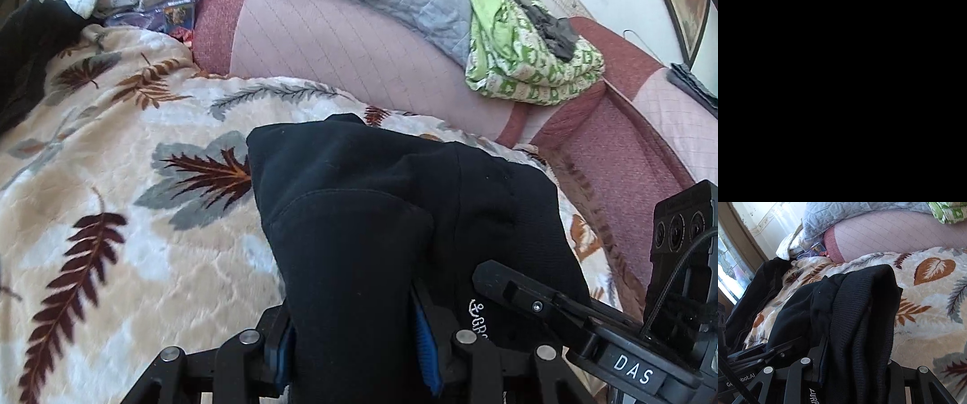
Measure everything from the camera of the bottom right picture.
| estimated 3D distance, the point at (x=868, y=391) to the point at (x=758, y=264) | 135.5 centimetres |
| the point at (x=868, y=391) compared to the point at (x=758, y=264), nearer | the point at (x=868, y=391) |
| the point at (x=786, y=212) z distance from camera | 73.0 centimetres |
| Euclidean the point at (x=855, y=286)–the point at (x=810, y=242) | 60.2 centimetres |
